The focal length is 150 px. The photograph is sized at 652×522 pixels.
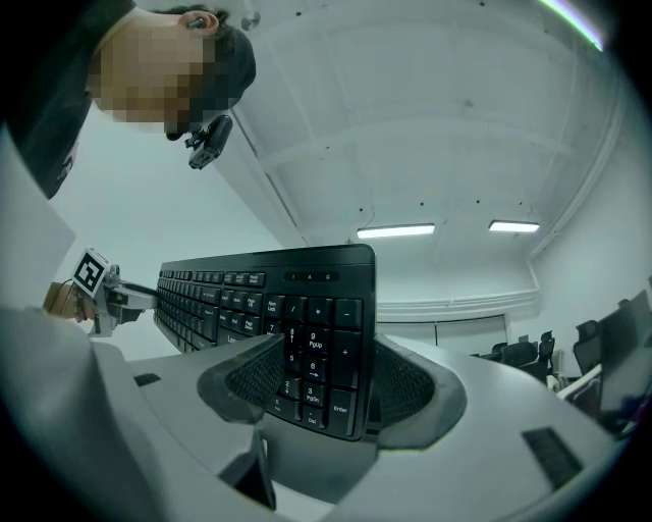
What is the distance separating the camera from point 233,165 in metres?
1.725

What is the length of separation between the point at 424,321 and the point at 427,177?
9.048 feet

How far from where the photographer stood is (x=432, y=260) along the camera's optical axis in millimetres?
3020

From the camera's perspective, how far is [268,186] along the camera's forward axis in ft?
7.442

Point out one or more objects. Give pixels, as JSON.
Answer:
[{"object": "keyboard", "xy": [305, 335]}]

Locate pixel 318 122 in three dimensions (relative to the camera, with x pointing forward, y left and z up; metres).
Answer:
(1.607, 0.080, 1.797)

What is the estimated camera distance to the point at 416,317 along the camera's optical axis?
274.7 cm

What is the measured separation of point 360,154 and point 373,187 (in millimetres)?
572

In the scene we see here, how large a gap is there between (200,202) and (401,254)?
3.642m

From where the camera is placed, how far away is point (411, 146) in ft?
5.384

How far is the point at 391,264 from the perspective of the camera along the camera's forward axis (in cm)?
333.5

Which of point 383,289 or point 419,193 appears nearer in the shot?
point 419,193

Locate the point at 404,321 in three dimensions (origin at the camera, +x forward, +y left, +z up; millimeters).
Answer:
(2882, -1668, -1250)

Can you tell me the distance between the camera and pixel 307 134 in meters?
1.743

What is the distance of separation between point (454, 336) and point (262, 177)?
15.319 feet

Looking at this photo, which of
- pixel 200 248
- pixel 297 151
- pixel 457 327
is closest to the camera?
pixel 200 248

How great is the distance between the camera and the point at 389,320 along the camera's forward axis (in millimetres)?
2999

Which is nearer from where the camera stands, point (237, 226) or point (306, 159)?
point (237, 226)
